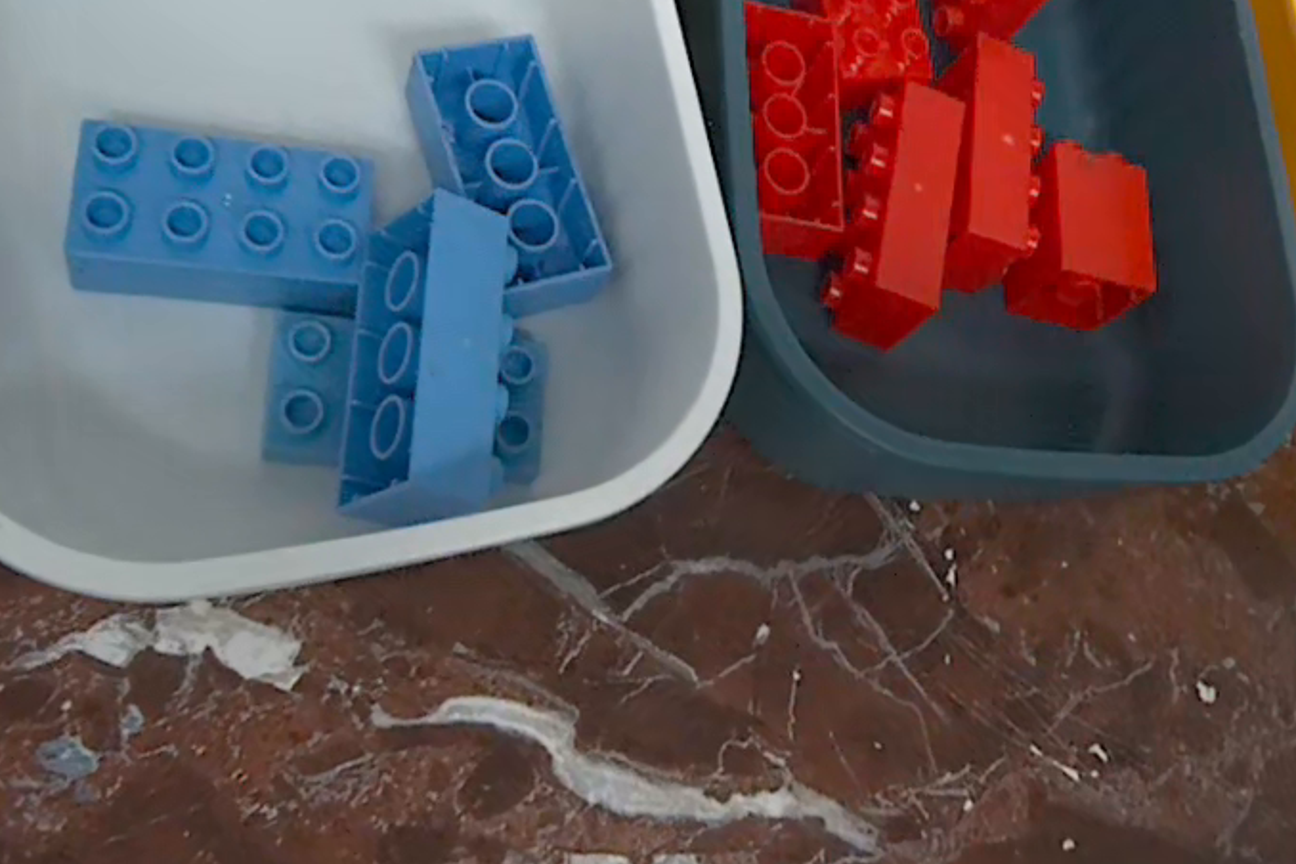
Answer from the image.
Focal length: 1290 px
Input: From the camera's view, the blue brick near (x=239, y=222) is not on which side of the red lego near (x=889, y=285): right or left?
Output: Right.
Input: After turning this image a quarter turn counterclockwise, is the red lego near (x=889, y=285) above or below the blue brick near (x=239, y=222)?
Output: Above.
